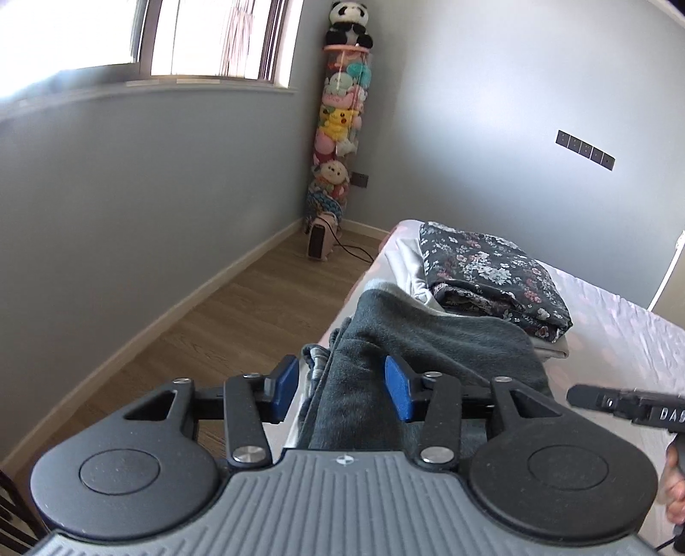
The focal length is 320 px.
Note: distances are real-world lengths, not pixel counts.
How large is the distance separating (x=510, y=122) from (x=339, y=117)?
998 mm

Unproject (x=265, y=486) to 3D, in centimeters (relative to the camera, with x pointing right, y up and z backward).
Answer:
(-1.5, -3.8, -5.1)

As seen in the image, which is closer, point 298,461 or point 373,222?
point 298,461

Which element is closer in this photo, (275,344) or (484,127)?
(275,344)

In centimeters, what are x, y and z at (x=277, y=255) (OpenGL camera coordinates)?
(-36.4, 16.6, -172.5)

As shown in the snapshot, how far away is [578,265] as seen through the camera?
1.66 metres

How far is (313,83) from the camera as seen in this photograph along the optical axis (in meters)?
1.52

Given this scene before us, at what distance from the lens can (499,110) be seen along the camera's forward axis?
1.48m

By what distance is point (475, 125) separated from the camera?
1576 mm

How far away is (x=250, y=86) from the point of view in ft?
3.58

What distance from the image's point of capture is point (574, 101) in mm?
1266

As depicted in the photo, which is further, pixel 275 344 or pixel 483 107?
pixel 483 107

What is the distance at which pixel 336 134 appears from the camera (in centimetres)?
168.4

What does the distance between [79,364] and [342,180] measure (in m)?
1.65

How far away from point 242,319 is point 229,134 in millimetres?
758

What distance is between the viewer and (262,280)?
150.6cm

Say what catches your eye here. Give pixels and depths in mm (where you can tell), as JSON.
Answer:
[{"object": "bed", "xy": [621, 334]}, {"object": "small heater", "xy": [322, 242], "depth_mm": 1705}, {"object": "dark grey fleece garment", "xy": [433, 342], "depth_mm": 234}]

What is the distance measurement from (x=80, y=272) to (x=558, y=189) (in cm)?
228.7
